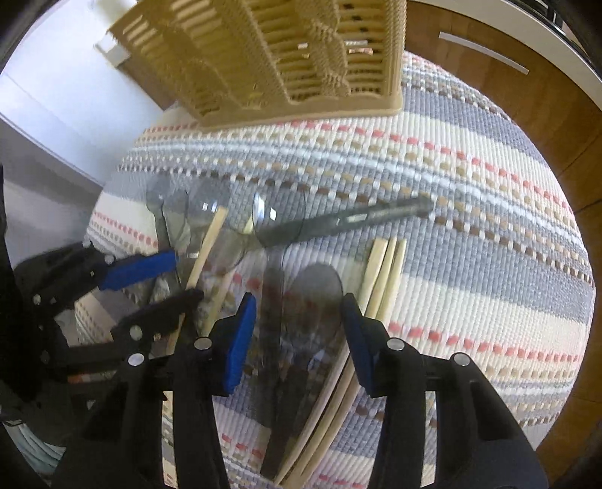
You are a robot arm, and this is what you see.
Operator: Depth reading at pixel (352, 306) (centimetres)?
Robot: Roughly 10.6 centimetres.
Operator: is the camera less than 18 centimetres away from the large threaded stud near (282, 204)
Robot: I don't see any large threaded stud in this image.
Operator: What distance separates the grey spoon near (316, 290) from the camera (centimetres)?
Robot: Its depth is about 12.6 centimetres.
Operator: camera to pixel (299, 168) distance pls
(Unit: centimetres)
Robot: Somewhere near 14.7 centimetres.
